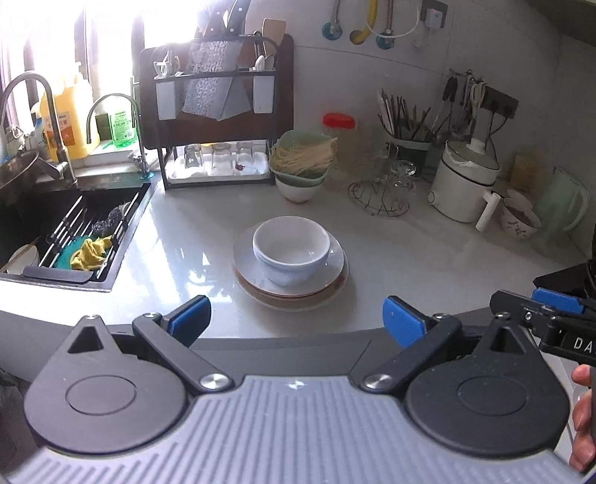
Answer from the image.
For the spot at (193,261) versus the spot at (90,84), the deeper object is the spot at (90,84).
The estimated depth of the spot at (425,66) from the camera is 67.7 cm.
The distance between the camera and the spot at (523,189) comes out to 94.0 cm.
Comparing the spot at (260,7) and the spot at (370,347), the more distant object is the spot at (260,7).
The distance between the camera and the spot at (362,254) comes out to 54.9 cm.
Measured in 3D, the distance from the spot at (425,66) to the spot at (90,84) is 112.4 cm.
